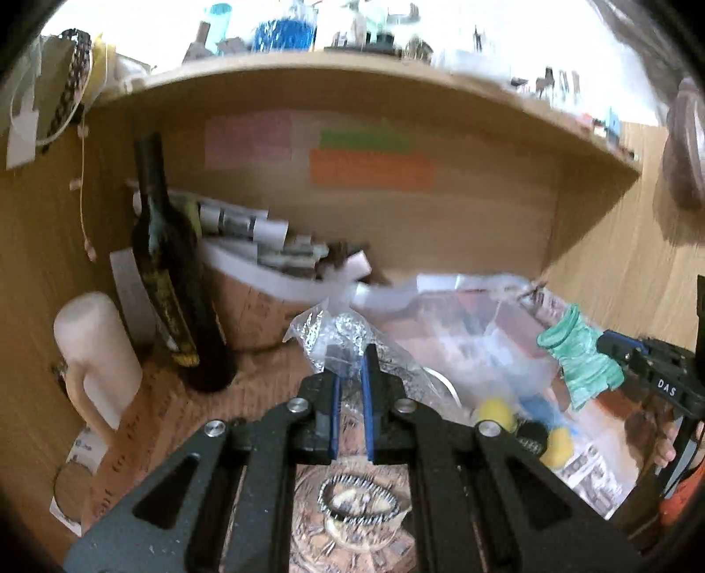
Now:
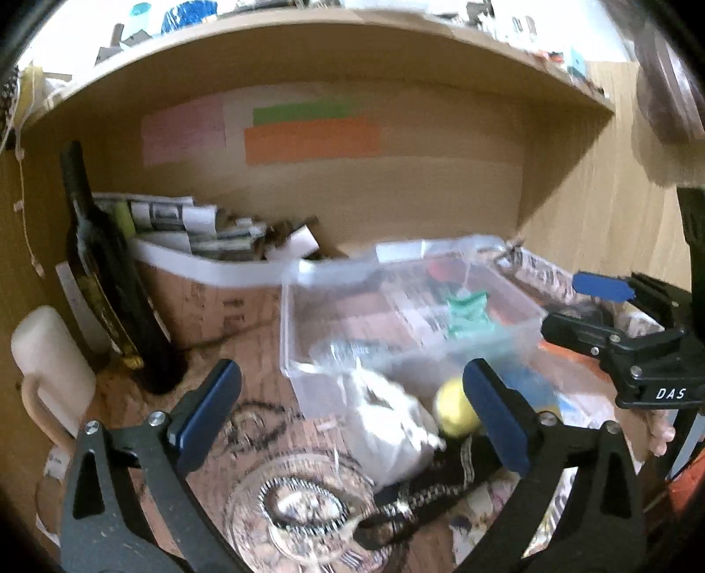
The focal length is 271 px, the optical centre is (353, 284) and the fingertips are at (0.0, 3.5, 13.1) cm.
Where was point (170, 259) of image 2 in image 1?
[239, 267]
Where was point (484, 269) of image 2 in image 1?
[510, 306]
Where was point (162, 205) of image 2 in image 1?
[234, 214]
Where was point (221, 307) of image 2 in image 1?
[282, 319]
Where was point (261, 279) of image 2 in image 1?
[323, 296]
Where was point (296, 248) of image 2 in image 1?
[351, 271]
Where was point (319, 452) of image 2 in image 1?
[369, 455]
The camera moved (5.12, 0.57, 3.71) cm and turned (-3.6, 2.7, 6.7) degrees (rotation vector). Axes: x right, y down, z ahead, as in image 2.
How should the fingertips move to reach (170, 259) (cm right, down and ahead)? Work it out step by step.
In image 1: (239, 267)
Lens distortion: too large to triangulate
Depth ≈ 23.1 cm
Right of the camera ≈ -18.8 cm
Down from the camera ≈ -2.6 cm
Offset = (right, down, depth) - fingertips = (-18.8, -2.6, 23.1) - (0.0, 3.5, 13.1) = (-18.8, -6.1, 10.0) cm
Between the fingers? no
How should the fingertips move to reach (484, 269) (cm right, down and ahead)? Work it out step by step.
In image 1: (510, 306)
Lens distortion: too large to triangulate
Depth ≈ 32.3 cm
Right of the camera ≈ 17.1 cm
Down from the camera ≈ -1.9 cm
Offset = (right, down, depth) - fingertips = (17.1, -1.9, 32.3) - (0.0, 3.5, 13.1) = (17.1, -5.4, 19.2) cm
Between the fingers? no
